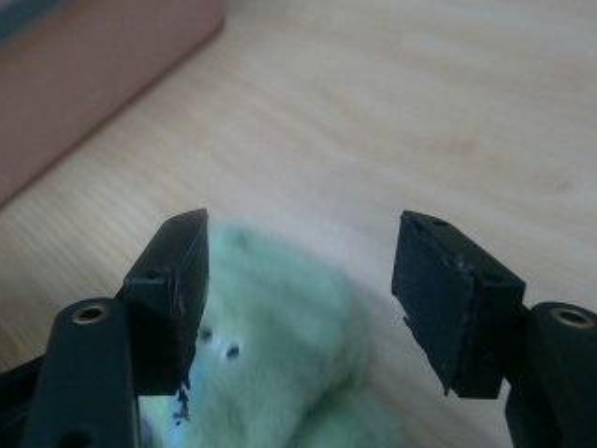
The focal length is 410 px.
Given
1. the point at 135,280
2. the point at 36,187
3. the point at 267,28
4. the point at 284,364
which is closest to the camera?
the point at 135,280

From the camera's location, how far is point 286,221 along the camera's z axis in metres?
0.19

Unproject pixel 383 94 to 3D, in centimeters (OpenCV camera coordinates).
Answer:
(4.6, -7.2, 23.0)

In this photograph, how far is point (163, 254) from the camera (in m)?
0.08

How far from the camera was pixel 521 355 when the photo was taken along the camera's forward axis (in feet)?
0.23

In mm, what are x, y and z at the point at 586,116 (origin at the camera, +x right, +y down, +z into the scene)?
(134, -50, 200)

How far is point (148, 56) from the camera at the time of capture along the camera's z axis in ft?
0.82

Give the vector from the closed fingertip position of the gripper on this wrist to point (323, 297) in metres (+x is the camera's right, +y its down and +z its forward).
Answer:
(0.011, 0.022, 0.045)

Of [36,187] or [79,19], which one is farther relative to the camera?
[36,187]

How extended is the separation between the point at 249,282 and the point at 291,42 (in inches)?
7.16

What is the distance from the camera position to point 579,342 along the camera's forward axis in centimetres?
6.4

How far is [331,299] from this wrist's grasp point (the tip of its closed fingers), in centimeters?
5.2

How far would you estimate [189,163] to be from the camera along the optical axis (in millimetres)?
224

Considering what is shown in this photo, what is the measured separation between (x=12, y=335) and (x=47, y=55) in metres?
0.14

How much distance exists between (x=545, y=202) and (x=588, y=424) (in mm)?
150

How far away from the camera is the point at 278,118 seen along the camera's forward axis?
0.23m

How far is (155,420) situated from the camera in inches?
4.99

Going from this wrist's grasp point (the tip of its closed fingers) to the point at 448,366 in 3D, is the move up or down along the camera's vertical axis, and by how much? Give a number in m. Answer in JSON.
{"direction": "down", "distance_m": 0.021}

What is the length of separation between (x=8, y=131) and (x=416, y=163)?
215 mm

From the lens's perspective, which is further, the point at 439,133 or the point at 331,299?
the point at 439,133

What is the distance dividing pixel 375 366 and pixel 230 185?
113 mm

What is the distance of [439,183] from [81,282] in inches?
6.99

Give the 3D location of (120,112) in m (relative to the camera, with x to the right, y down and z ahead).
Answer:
(-0.118, -0.074, 0.258)

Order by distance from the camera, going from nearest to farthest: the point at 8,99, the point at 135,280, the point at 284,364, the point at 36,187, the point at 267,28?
the point at 135,280, the point at 284,364, the point at 8,99, the point at 36,187, the point at 267,28

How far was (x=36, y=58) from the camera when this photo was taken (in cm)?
19.8

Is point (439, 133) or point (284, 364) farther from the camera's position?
point (439, 133)

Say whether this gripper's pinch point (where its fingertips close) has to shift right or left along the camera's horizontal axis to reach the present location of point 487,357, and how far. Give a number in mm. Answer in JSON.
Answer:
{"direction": "right", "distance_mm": 36}
